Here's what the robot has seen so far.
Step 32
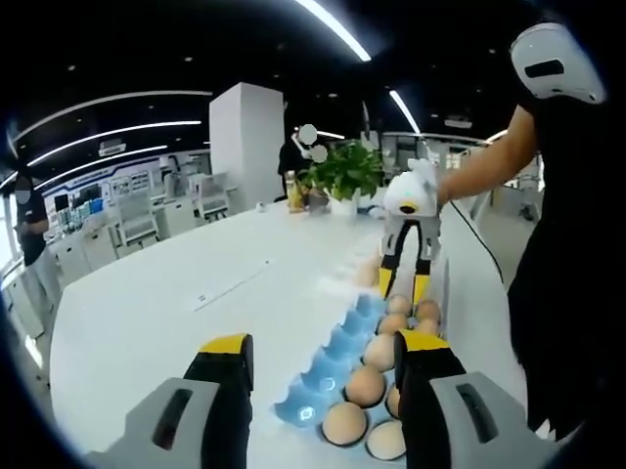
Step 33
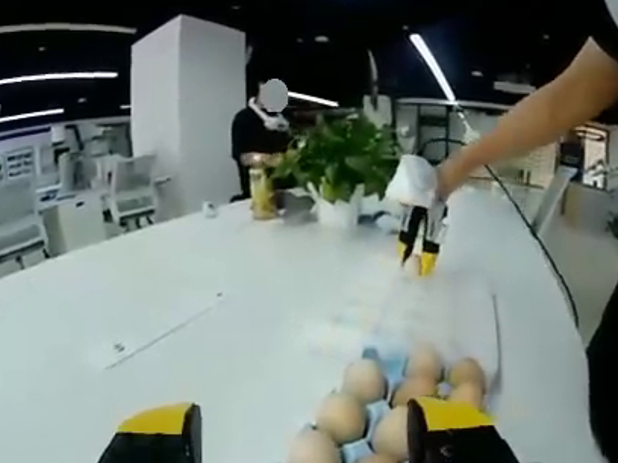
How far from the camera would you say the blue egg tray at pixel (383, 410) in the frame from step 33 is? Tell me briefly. It's 9.0 inches away.
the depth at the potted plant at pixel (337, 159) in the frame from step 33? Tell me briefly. It's roughly 30.8 inches from the lens.
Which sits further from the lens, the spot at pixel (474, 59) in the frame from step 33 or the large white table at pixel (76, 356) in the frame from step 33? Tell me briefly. the spot at pixel (474, 59) in the frame from step 33
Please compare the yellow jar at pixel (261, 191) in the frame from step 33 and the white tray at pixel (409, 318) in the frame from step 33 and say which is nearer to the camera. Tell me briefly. The white tray is nearer.
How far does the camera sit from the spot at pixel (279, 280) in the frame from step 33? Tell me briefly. The camera is 22.5 inches from the spot at pixel (279, 280) in the frame from step 33.
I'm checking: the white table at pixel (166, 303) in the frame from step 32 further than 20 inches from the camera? No.
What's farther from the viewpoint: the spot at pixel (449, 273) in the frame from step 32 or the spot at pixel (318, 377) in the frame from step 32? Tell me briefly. The farther one is the spot at pixel (449, 273) in the frame from step 32.
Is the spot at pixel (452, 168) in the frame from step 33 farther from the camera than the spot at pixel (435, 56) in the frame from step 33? No.
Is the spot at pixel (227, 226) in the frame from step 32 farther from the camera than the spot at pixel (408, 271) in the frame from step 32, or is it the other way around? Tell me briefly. Looks like the spot at pixel (227, 226) in the frame from step 32.
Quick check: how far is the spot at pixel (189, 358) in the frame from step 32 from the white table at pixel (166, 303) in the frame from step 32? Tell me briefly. Roughly 7.4 inches in a straight line.
